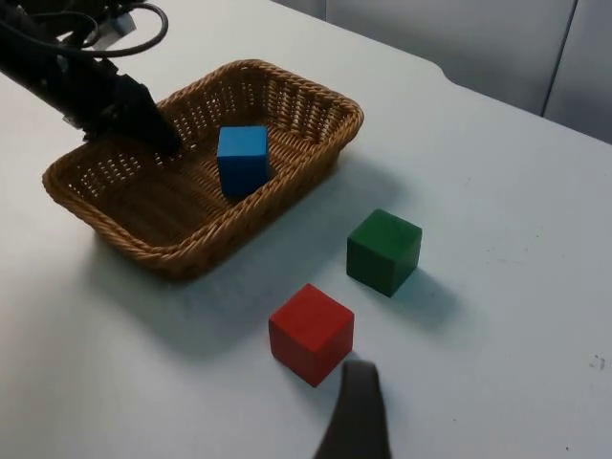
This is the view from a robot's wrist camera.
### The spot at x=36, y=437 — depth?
43.9 cm

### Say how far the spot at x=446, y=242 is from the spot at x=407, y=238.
8.2 cm

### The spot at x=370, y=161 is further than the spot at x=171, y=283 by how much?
12.8 cm

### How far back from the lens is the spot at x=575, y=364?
47.8 cm

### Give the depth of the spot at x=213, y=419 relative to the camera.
44.7 cm

